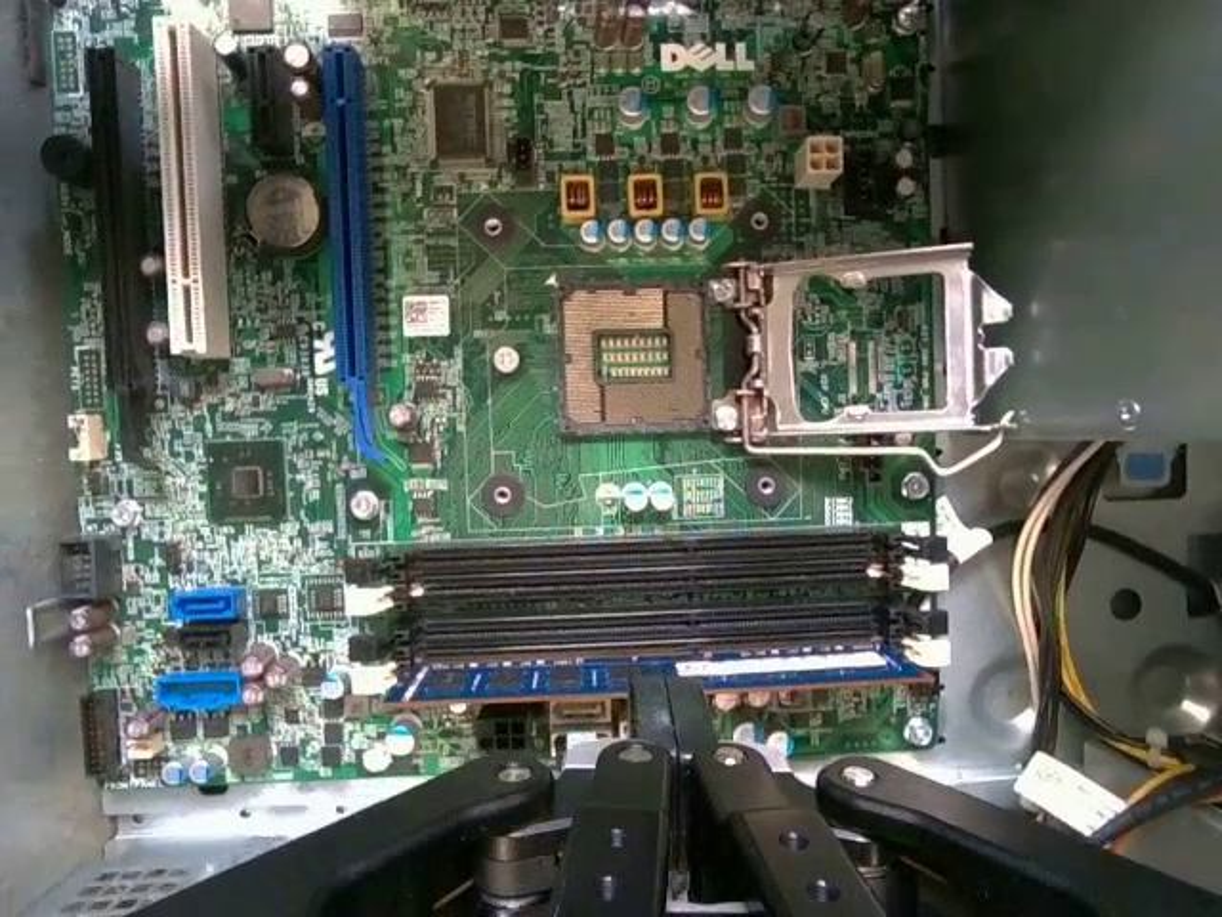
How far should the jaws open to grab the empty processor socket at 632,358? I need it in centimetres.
It's about 3.9 cm across.
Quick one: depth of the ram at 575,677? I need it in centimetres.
Its depth is about 19.4 cm.
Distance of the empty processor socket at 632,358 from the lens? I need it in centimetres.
21.2 cm or so.
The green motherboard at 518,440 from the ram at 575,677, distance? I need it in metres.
Around 0.067 m, point to point.
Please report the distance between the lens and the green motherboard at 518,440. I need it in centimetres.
Its depth is about 21.3 cm.
